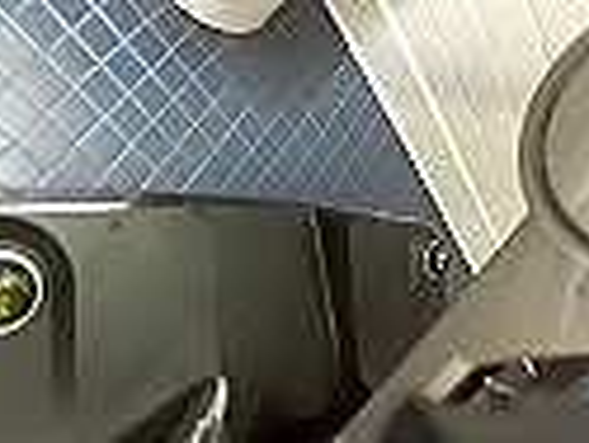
Question: Can you tell how far the spot at pixel (x=303, y=374) is from the camera? Answer in mm. Answer in JSON.
Answer: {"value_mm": 475}

Question: Checking: how far is the spot at pixel (x=129, y=87) from my camera right now? Answer in mm. Answer in JSON.
Answer: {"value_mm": 597}

Question: Where along the depth axis is the spot at pixel (x=327, y=190), counting from the camera? Answer in mm. Answer in JSON.
Answer: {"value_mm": 890}

Question: Tell me if the spot at pixel (x=91, y=77) is beyond 900 millimetres from the camera. Answer in JSON.
Answer: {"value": false}

Question: What's the camera depth reading for the spot at pixel (x=58, y=412)? Answer in mm. Answer in JSON.
Answer: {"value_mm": 282}

Question: Please estimate how far the spot at pixel (x=96, y=40) lies from the spot at pixel (x=449, y=176). Answer in mm. Answer in JSON.
Answer: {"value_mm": 824}

Question: Looking at this photo, what's the depth of the spot at pixel (x=96, y=40)? Answer in mm. Answer in JSON.
Answer: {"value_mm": 565}

Question: Please tell me the depth of the spot at pixel (x=449, y=176) as seen from the camera. Answer in mm. Answer in JSON.
Answer: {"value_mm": 1056}

